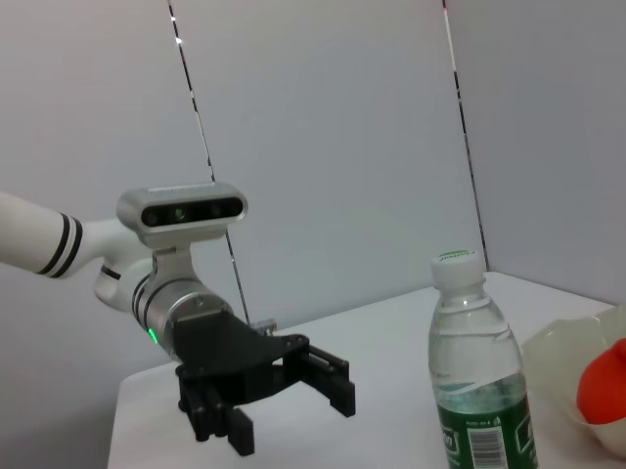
Query: Need to know the nearer one: the point at x=255, y=412 or the point at x=268, y=274.
Result: point at x=255, y=412
Query: ok so the point at x=603, y=249 and the point at x=463, y=30, which one is further away from the camera in this shot
Result: point at x=463, y=30
Query: distance from camera to the point at x=547, y=23, in cm?
Result: 70.7
Query: For my depth test, please say which of the point at x=466, y=274 and the point at x=221, y=84 is the farther object.
Result: point at x=221, y=84
Query: Judging from the image, how far is the point at x=547, y=23 from the point at x=463, y=30, in cm?
Result: 18.1
